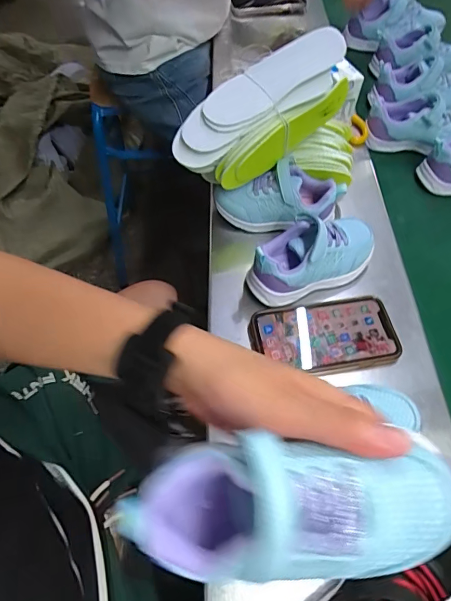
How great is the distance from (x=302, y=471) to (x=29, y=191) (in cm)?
133.1

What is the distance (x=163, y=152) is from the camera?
3.136ft

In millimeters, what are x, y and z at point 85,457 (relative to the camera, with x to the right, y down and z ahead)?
(-161, 180, 486)

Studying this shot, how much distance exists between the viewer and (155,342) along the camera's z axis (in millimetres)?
236

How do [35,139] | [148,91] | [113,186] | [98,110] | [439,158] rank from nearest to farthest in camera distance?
1. [439,158]
2. [148,91]
3. [98,110]
4. [35,139]
5. [113,186]

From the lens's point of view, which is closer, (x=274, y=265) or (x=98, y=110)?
(x=274, y=265)

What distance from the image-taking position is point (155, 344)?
0.236m

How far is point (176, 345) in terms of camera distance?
234 millimetres

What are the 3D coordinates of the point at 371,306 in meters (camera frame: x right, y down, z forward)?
(0.164, 0.006, 0.451)

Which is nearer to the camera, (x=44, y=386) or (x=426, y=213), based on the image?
(x=44, y=386)

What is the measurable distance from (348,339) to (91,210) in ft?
3.686

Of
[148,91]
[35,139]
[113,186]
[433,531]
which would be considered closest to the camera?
[433,531]

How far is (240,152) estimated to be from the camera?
1.401 feet

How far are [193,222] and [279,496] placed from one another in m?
1.265

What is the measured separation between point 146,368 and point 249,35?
0.908 metres

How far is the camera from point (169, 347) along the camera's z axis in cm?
23.5

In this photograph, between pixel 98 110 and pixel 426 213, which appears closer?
pixel 426 213

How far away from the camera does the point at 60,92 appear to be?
1.275 metres

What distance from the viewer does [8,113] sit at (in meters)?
1.262

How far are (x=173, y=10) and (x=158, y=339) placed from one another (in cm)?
67.6

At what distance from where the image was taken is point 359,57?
0.796m

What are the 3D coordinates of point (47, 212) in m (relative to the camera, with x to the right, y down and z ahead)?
(-0.566, -0.283, 1.291)

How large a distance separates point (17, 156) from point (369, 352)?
123.8 cm
